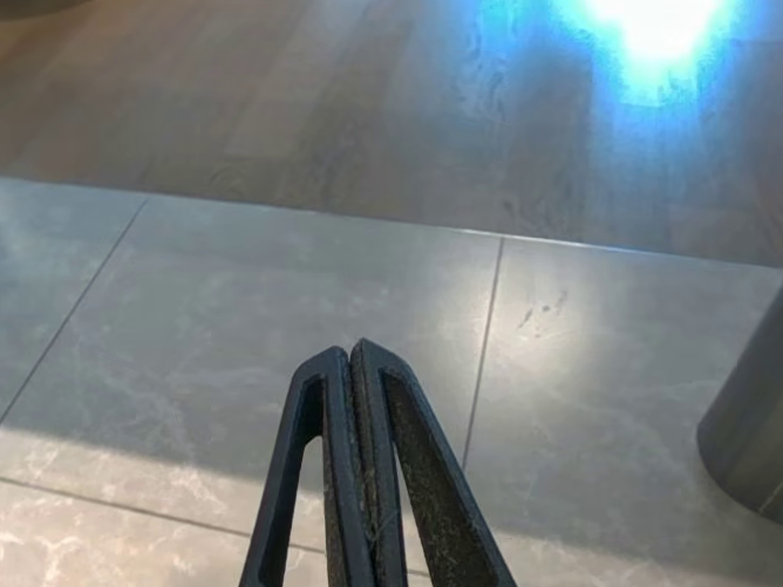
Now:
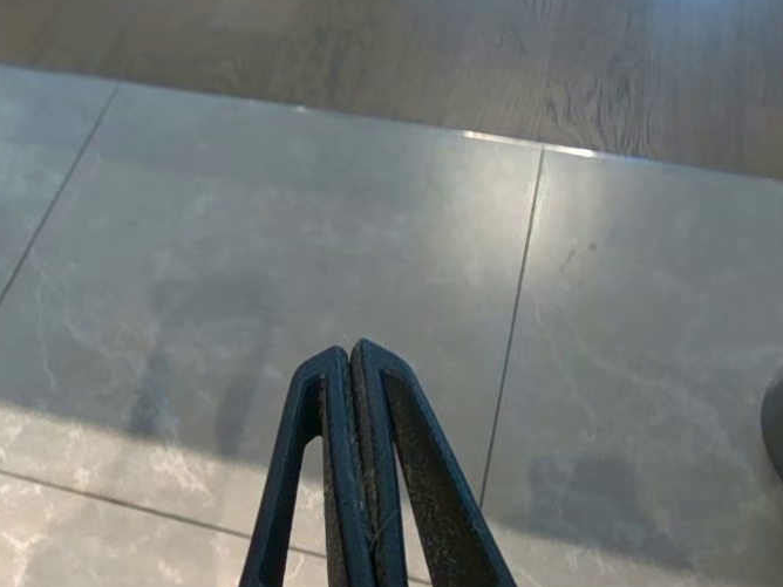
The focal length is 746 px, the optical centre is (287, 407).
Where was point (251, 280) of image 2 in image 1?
[258, 338]
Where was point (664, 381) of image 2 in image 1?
[610, 409]
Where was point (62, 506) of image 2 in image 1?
[91, 514]
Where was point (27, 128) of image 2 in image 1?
[72, 227]
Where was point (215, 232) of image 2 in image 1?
[227, 302]
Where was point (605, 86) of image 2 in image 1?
[552, 192]
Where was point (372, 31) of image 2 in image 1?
[359, 155]
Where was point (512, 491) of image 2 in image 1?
[483, 496]
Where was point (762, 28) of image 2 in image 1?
[679, 149]
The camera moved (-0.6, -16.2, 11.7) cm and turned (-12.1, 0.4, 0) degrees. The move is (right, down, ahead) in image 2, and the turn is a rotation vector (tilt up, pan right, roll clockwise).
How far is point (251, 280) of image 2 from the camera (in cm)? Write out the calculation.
In image 1: (258, 338)
Lens distortion: small
Corrected for the turn = (258, 338) rotated by (12.1, -0.4, 0) degrees = (251, 173)
Shift in y = 173 - 280 = -107 px
Pixels from centre = 173 - 407 = -234 px
Depth = (focal length * move down - pixels from centre * move ahead) / shift = (746 * (-16.2) - (-234) * 11.7) / (-107) = (-12085.2 - (-2737.8)) / (-107) = -9347.4 / (-107) = 87.4 cm
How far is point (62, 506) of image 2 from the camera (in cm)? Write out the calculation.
In image 1: (91, 514)
Lens distortion: small
Corrected for the turn = (91, 514) rotated by (12.1, -0.4, 0) degrees = (87, 356)
Shift in y = 356 - 506 = -150 px
Pixels from centre = 356 - 407 = -51 px
Depth = (focal length * move down - pixels from centre * move ahead) / shift = (746 * (-16.2) - (-51) * 11.7) / (-150) = (-12085.2 - (-596.7)) / (-150) = -11488.5 / (-150) = 76.6 cm
